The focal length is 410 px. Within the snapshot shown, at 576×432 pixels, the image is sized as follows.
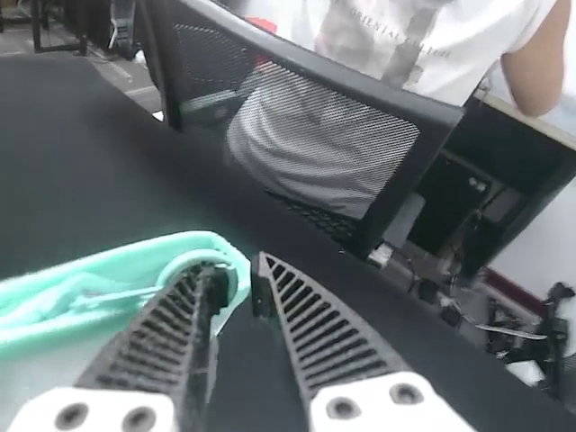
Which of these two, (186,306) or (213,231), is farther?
(213,231)

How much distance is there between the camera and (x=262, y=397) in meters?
0.31

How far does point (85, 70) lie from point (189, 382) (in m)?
0.60

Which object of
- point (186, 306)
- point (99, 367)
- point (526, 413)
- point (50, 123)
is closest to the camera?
point (99, 367)

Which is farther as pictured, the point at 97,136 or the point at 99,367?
the point at 97,136

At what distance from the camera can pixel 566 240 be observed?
1.19m

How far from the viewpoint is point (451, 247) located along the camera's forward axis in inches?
54.61

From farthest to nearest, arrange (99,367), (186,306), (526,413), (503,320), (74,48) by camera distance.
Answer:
(74,48) → (503,320) → (526,413) → (186,306) → (99,367)

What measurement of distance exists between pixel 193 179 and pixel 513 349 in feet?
3.22

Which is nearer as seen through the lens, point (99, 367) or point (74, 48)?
point (99, 367)

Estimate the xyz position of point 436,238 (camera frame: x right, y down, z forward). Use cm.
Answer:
(52.0, 9.7, 137.7)

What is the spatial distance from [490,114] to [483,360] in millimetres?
898

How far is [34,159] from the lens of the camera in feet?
1.39

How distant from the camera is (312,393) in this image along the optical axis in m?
0.08

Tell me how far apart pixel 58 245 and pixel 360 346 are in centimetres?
33.9

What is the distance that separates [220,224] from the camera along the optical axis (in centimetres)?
42.8

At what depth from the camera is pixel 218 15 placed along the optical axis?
45.0 centimetres

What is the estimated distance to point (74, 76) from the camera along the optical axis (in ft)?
1.82

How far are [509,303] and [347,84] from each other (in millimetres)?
1122

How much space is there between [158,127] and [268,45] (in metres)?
0.18

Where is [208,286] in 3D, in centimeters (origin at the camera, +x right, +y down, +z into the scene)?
(-2.1, 2.2, 11.7)

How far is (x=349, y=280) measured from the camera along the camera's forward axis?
42.0 cm

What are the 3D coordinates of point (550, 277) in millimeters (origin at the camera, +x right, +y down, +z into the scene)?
(814, 204, 1242)
